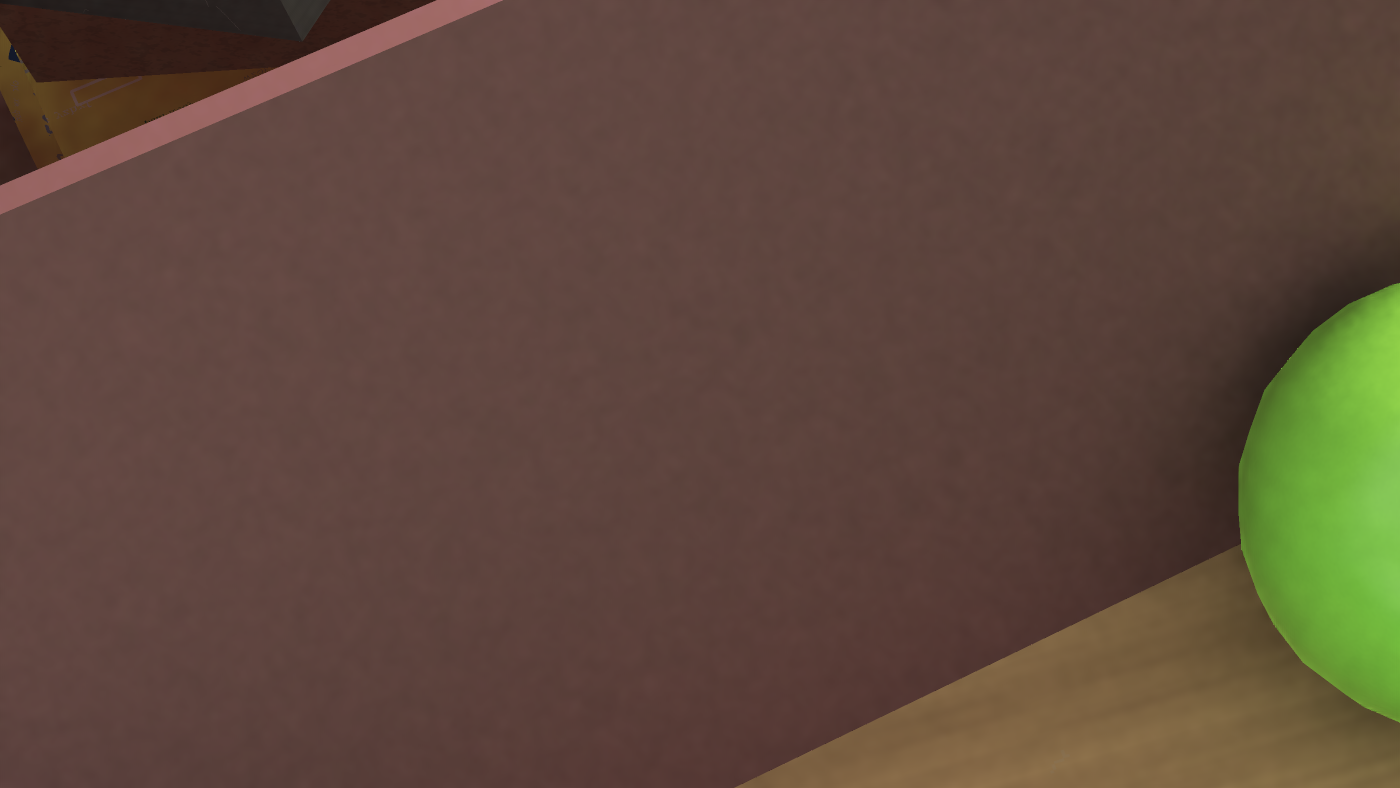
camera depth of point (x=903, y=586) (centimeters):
47.2
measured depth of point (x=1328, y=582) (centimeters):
43.3
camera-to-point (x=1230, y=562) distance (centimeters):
50.0
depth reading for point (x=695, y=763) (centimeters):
47.8
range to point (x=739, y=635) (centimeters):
46.3
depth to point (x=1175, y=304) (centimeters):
45.6
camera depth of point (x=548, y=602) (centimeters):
44.0
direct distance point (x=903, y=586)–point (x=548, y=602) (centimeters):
6.5
